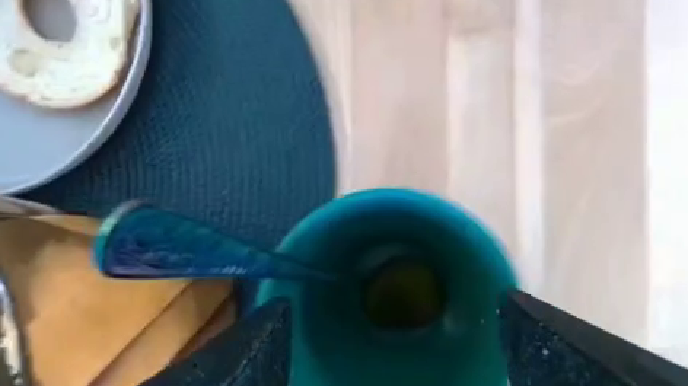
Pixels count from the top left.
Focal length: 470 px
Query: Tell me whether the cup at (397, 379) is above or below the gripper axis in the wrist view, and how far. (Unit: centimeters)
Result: down by 5.3
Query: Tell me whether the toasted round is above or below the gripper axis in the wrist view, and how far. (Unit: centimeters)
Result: up by 5.1
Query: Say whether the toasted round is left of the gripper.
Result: yep
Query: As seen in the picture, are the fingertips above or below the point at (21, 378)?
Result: above
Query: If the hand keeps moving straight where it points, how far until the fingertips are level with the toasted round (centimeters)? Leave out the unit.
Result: 16.7
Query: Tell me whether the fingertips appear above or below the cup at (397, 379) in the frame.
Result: above
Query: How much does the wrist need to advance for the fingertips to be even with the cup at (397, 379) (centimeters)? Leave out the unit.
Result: 4.8
